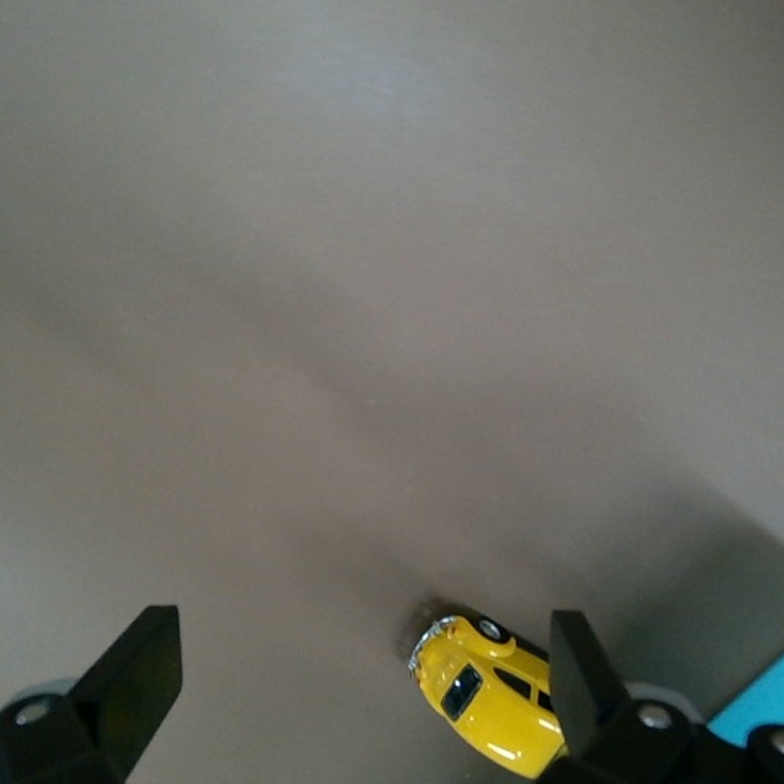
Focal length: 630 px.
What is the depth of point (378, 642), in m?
0.299
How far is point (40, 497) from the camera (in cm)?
30.1
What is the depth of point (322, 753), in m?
0.315
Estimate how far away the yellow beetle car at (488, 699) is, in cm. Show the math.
True span ~ 4.6 cm
Endpoints: (461, 737), (525, 649)
Span in pixels = sqrt((525 - 461)**2 + (737 - 649)**2) = 109 px
Distance = focal length * true span / span in pixels = 630 * 4.6 / 109 = 26.6 cm
